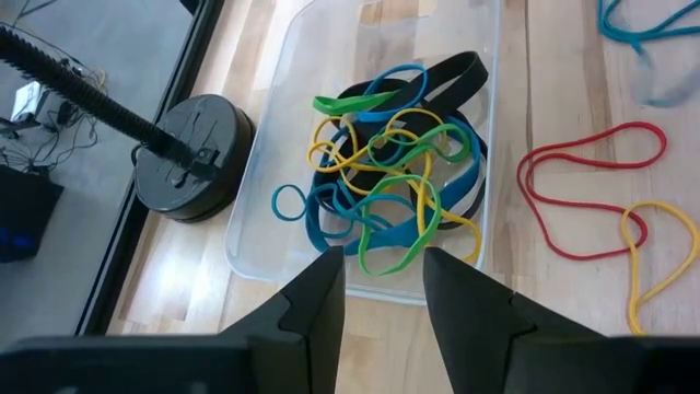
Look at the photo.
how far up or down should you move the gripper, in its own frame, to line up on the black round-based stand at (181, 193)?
down: 1.7 in
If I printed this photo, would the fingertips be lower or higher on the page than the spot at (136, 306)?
higher
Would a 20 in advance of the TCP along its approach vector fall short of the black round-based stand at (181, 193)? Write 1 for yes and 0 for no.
0
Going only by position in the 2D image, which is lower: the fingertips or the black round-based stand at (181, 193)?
the fingertips
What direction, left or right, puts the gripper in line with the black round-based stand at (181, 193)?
left
